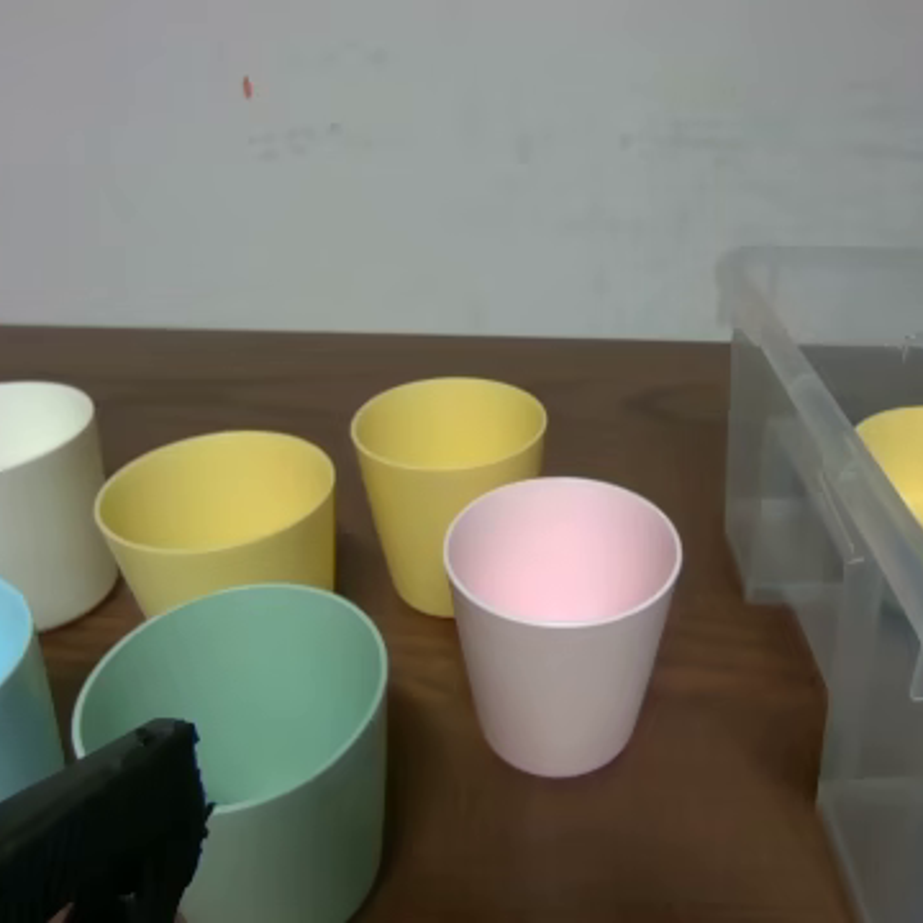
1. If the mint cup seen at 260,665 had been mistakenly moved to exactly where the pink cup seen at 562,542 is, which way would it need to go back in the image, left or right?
left
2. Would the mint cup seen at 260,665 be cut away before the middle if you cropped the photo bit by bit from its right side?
no
